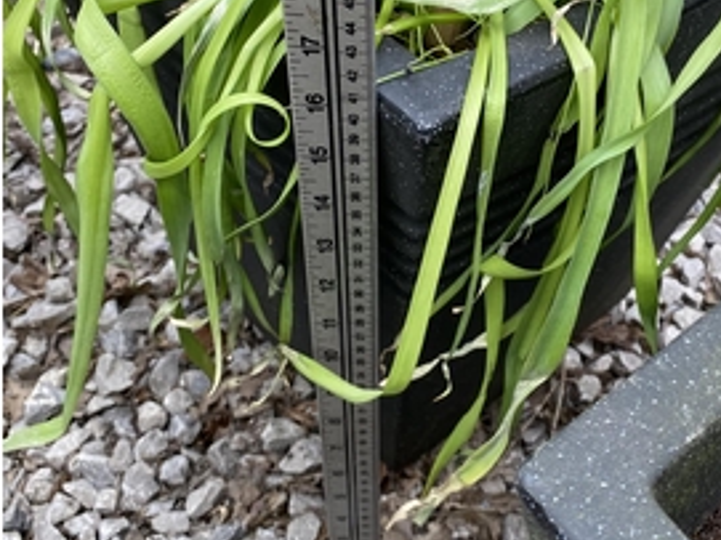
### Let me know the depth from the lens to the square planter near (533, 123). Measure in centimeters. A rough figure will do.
86 centimeters

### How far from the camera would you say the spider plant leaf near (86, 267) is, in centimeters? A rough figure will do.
84 centimeters

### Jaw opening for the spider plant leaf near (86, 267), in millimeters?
13 millimeters

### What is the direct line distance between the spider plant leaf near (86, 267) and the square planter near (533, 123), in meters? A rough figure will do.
0.23 meters

